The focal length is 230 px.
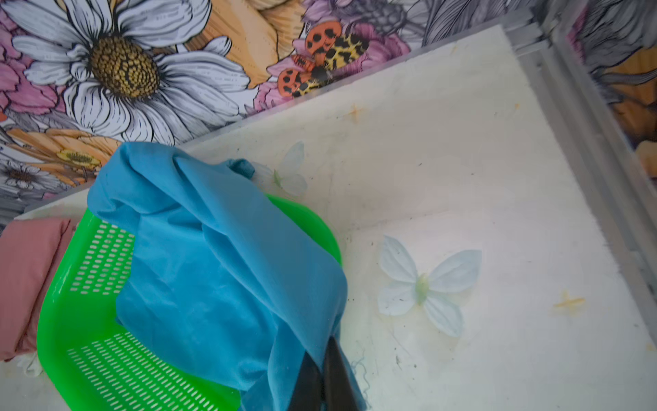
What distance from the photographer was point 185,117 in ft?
1.388

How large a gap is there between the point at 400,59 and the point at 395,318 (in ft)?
1.074

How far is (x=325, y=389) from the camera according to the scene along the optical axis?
6.8cm

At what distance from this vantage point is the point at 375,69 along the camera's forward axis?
34.4cm

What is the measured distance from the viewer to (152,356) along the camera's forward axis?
30.2 centimetres

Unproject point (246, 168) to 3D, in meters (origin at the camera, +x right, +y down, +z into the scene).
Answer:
(-0.119, -0.067, 0.360)

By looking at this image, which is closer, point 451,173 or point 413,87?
point 451,173

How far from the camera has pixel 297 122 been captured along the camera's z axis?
0.366m

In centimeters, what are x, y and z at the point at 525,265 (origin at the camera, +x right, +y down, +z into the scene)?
(19.9, 4.6, 22.5)

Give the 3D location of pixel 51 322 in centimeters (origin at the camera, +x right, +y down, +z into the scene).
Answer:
(-34.3, 12.7, 29.0)

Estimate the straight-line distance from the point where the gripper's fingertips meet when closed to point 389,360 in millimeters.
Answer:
187

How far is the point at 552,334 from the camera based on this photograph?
20.6cm

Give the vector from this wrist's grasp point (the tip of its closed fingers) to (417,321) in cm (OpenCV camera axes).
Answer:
(10.0, 5.4, 14.6)

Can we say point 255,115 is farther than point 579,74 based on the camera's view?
Yes

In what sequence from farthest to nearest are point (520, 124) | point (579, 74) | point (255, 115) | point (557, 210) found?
point (255, 115), point (579, 74), point (520, 124), point (557, 210)

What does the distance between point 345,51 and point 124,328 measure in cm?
49.4

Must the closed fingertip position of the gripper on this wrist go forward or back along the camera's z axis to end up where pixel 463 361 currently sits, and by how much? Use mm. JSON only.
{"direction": "forward", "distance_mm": 125}

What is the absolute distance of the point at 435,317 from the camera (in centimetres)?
23.7

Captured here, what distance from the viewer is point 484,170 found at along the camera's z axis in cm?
25.8

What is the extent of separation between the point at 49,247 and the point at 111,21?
413 mm

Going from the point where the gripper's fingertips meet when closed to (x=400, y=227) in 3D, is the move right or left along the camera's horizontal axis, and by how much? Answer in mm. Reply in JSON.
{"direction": "right", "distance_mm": 91}

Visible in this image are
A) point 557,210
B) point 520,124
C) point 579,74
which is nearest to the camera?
point 557,210

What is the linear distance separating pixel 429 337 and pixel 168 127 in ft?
1.736

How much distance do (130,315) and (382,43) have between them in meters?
0.517

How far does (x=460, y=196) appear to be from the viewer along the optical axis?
0.259m

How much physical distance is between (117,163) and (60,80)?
191 millimetres

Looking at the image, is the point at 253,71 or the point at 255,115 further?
the point at 255,115
